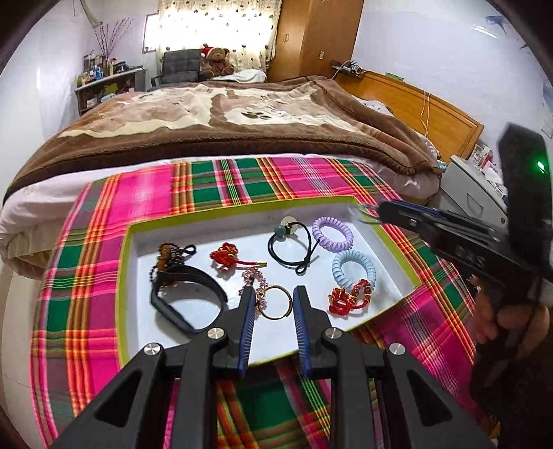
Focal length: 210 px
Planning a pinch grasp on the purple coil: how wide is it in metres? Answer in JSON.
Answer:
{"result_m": 0.054}
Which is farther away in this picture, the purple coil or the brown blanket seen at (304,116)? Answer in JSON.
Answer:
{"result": "brown blanket"}
